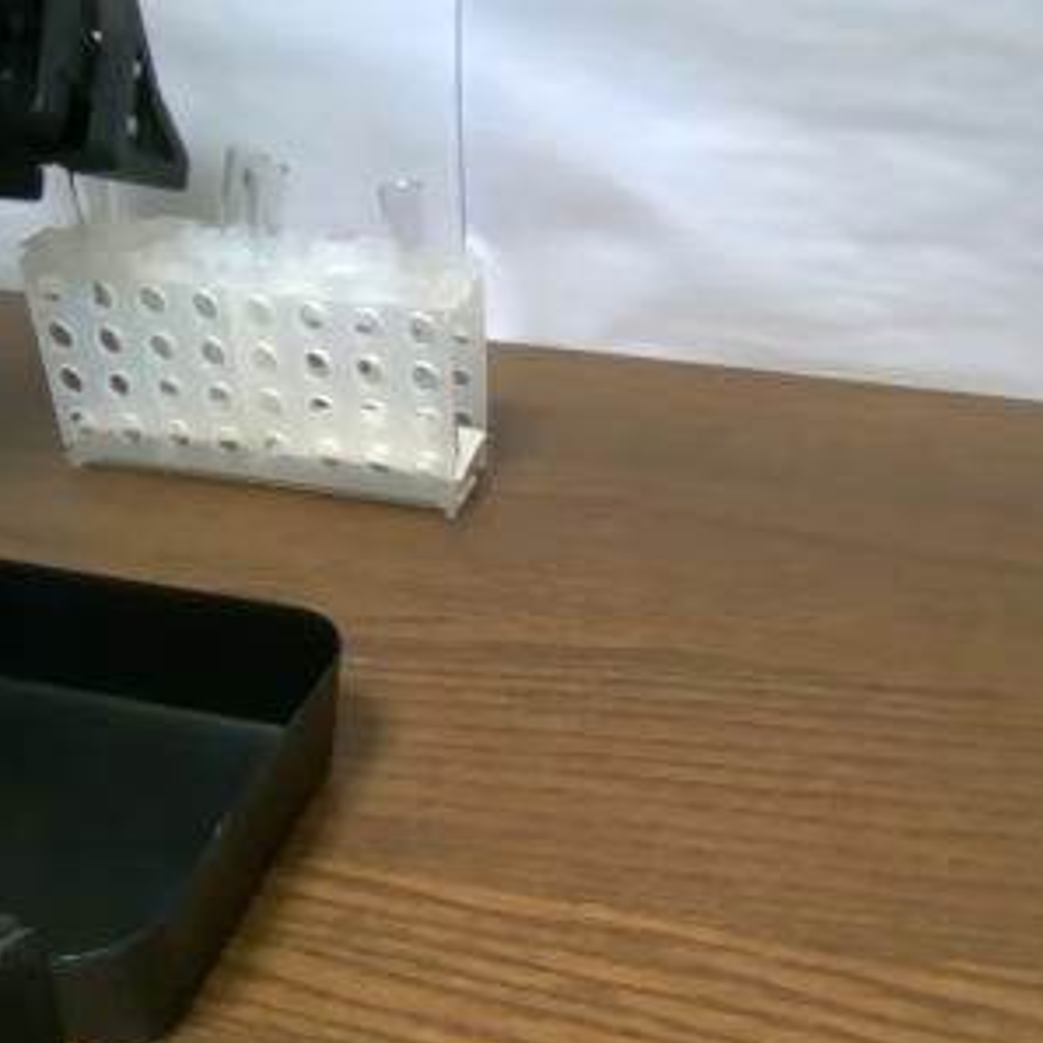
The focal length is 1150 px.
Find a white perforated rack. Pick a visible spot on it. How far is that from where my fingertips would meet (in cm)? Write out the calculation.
Where the fingertips would meet: pixel (618, 981), depth ≈ 9.8 cm
White perforated rack: pixel (267, 355), depth ≈ 43.7 cm
Ahead = object depth − fingertip depth = 43.7 − 9.8 = 33.9 cm
Right of the fingertips ≈ -13.3 cm
Down from the fingertips ≈ -13.9 cm
Total distance = √(ahead² + right² + down²) = √(33.9² + (-13.3)² + (-13.9)²) = 39.0 cm
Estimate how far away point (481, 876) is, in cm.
31.3
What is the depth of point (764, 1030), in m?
0.278
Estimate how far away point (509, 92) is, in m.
0.551
